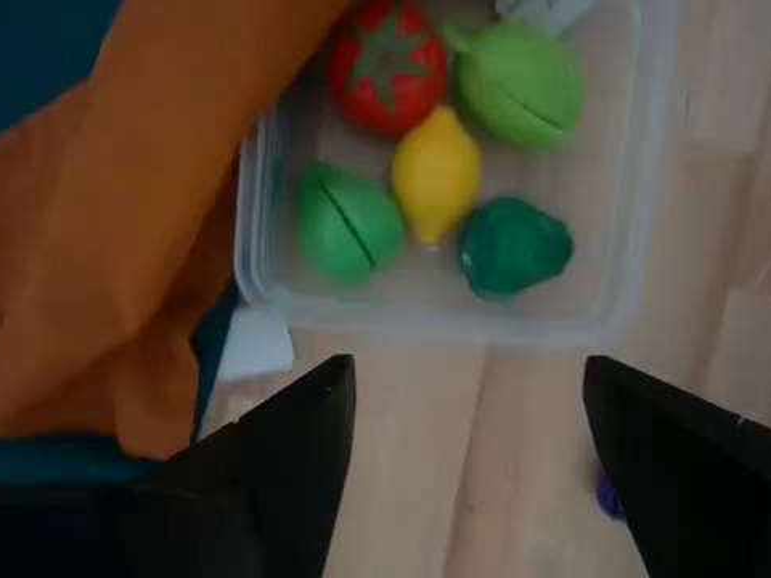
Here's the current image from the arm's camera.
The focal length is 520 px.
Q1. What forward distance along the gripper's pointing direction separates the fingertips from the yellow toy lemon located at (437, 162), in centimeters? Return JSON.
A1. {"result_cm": 14.4}

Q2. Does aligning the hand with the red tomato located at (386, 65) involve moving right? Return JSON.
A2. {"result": false}

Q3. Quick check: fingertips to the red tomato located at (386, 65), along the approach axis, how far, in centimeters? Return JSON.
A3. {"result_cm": 14.2}

